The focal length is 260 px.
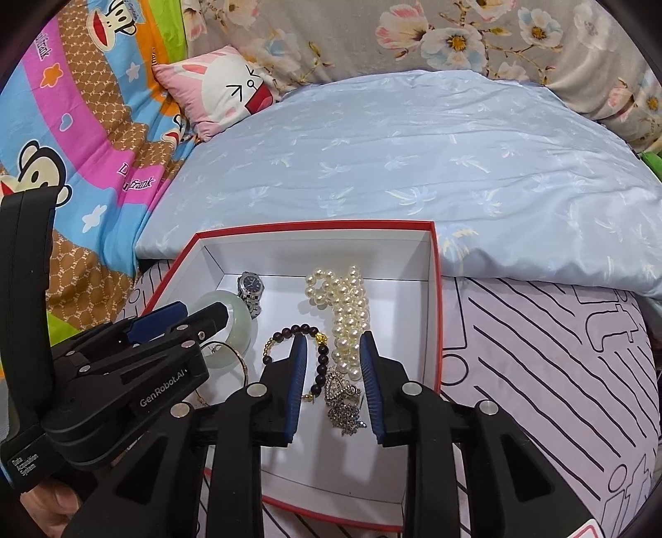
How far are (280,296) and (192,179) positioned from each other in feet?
1.18

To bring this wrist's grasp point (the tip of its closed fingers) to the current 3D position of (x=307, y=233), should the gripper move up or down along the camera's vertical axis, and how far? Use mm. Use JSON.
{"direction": "up", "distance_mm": 73}

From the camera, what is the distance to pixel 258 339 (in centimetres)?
21.4

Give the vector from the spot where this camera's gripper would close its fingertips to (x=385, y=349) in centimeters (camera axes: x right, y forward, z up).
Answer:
(3.9, 5.4, -1.7)

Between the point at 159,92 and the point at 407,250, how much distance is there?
0.89m

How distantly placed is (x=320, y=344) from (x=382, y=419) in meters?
0.13

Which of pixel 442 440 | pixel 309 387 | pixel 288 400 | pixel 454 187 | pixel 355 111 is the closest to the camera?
pixel 442 440

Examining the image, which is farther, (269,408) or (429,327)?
(429,327)

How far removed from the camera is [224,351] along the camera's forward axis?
0.19 m

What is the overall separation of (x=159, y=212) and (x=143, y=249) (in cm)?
9.3

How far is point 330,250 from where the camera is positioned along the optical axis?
21.2cm

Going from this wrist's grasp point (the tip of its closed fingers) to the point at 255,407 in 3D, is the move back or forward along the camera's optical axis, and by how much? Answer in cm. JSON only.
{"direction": "back", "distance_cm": 5.9}

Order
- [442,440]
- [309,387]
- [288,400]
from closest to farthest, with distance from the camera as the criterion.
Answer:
[442,440], [288,400], [309,387]

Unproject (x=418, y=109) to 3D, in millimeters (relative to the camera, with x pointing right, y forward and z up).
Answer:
(182, 434, 358)

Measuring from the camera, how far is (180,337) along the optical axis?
4.03 inches

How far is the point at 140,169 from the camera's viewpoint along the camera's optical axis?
0.43 m

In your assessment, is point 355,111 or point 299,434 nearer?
point 299,434

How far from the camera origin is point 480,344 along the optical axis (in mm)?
164

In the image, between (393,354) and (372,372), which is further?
(393,354)

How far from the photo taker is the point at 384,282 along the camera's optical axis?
0.22 meters

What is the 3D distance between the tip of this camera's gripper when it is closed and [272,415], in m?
0.06

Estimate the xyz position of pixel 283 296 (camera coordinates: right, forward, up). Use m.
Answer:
(-0.046, 0.238, -0.017)

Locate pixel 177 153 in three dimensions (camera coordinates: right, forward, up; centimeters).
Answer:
(-40.5, 52.4, 32.7)

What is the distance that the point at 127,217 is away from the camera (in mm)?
352

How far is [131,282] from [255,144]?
349 millimetres

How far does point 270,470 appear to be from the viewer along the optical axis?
0.458 ft
